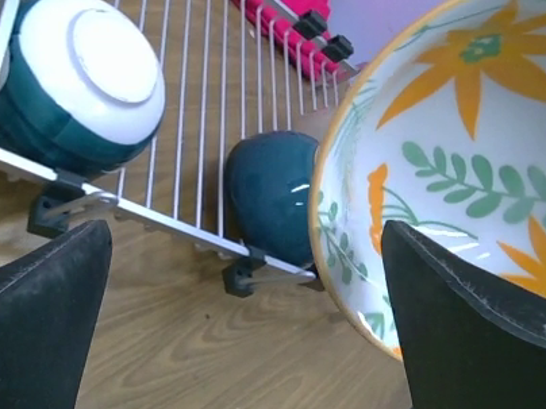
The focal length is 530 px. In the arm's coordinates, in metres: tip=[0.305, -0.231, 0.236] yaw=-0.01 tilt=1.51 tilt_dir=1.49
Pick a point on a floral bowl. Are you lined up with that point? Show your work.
Floral bowl: pixel (520, 127)
Going straight down, the gripper lands at: (244, 235)
Gap right in the image: about 0.060 m
Gap up in the image: about 0.040 m
Image right, in the arm's axes = (cos(yaw), sin(yaw)) = (cos(-0.01), sin(-0.01)) = (1.000, -0.010)
Image up, in the arm's axes = (-sin(yaw), cos(yaw)) = (0.010, 1.000)
Move = gap right * image right + gap up * image up = 0.060 * (1.000, -0.010) + 0.040 * (0.010, 1.000) = (0.060, 0.039) m
Goal = tip + move = (0.305, -0.231) + (0.060, 0.039) = (0.365, -0.192) m
Length of the move = sqrt(0.060^2 + 0.039^2) = 0.072 m
Lined up (within 0.02 m)? 0.072 >= 0.02, so no
